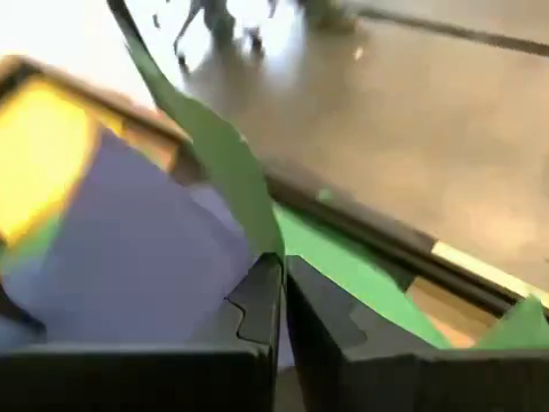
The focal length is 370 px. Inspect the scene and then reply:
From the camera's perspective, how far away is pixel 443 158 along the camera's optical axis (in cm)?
143.7

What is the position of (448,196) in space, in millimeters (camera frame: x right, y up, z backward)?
(617, 35, -1357)

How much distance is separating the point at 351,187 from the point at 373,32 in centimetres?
91.6

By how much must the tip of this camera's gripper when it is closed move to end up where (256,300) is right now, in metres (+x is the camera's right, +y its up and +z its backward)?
(-0.006, 0.000, 0.036)

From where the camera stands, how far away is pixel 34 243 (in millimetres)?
440

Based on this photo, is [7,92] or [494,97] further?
[494,97]

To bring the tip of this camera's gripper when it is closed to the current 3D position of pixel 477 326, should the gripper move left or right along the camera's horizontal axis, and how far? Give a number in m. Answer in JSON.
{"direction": "right", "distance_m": 0.171}

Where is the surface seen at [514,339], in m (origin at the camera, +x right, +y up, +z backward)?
(0.195, -0.109, -0.314)

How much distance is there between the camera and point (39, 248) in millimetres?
435

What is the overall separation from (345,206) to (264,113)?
1.37 m

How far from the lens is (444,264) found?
34.7cm

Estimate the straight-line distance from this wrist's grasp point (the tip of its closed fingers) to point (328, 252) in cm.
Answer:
28.0

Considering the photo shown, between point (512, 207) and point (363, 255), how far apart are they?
117.5 cm

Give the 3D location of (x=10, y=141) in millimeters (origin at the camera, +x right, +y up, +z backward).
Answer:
(-411, 101, -546)

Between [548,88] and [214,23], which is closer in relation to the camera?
[548,88]

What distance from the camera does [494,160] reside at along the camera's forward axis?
55.15 inches

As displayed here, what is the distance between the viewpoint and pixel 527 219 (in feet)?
4.19

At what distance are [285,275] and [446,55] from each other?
191.6 cm

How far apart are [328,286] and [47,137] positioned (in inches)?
23.29

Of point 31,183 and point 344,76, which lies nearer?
point 31,183

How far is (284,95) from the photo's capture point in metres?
1.73

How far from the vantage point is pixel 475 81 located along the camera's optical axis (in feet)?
5.26

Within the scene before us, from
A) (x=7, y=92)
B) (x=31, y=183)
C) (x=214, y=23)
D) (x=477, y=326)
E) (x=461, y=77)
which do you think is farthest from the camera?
(x=214, y=23)

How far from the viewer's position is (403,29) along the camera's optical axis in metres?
1.84

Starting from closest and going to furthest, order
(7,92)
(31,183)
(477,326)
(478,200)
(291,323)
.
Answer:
1. (291,323)
2. (477,326)
3. (31,183)
4. (7,92)
5. (478,200)

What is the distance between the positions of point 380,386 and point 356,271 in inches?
12.95

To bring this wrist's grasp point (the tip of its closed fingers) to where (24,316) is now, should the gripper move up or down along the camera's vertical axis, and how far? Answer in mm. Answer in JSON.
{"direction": "down", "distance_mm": 92}
